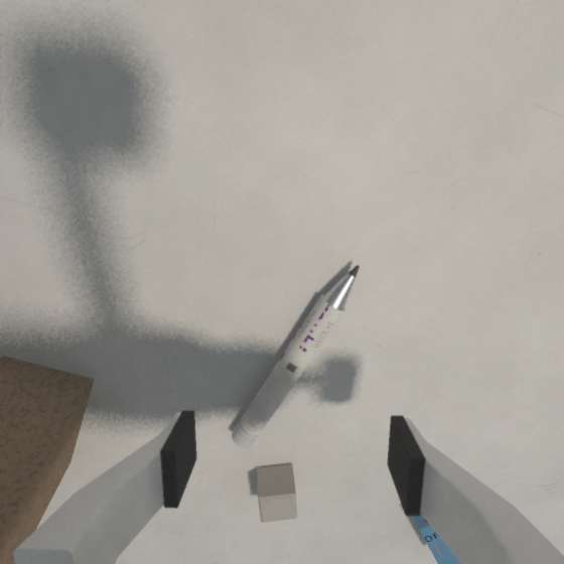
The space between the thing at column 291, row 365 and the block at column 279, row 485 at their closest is 28 mm.
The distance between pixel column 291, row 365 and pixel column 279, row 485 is 84 mm.
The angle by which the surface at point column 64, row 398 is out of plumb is 0 degrees.
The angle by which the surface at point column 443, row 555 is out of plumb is 90 degrees.
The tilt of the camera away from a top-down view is 25 degrees.
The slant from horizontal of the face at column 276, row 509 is 0 degrees.
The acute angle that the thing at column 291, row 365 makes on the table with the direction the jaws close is 61 degrees.
